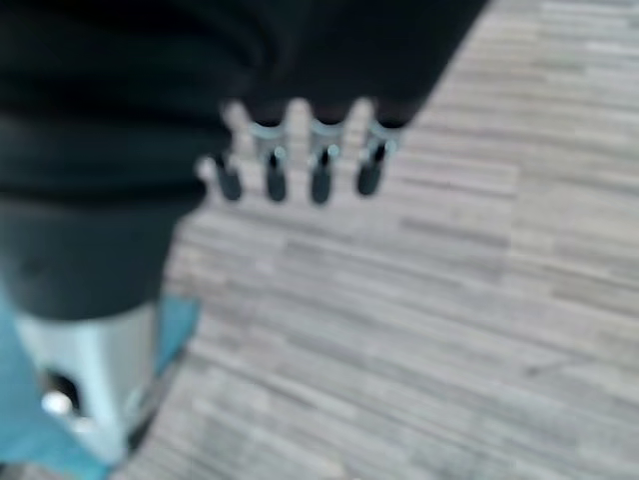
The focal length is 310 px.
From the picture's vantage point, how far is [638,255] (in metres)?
0.527

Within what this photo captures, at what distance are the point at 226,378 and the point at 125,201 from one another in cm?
58.9

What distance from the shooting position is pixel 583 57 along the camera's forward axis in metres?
0.740

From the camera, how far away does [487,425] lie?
1.554ft

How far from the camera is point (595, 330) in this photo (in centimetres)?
49.6

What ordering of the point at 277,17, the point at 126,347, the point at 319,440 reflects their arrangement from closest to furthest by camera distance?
1. the point at 277,17
2. the point at 126,347
3. the point at 319,440

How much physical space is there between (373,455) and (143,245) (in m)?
0.538

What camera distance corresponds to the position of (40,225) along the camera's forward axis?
6.0 centimetres

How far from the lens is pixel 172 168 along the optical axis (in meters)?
0.064

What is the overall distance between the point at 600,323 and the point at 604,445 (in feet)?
0.585

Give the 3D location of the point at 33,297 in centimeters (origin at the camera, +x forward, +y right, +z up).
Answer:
(7.3, -6.3, -1.0)

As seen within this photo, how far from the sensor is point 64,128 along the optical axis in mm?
51

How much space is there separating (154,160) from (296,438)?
0.559 metres

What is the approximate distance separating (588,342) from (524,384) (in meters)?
0.122

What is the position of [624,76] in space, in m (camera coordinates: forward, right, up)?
(0.692, 0.721, 0.402)

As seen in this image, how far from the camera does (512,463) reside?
44.8 centimetres

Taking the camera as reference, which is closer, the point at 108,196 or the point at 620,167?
the point at 108,196

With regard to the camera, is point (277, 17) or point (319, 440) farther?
point (319, 440)

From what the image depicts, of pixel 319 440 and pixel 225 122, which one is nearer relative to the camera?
pixel 225 122

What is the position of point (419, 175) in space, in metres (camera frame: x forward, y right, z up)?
(0.692, 0.253, 0.175)

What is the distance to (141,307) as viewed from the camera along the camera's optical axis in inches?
3.39

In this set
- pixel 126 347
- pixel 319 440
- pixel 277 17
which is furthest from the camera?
pixel 319 440

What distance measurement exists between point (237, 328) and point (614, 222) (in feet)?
2.368
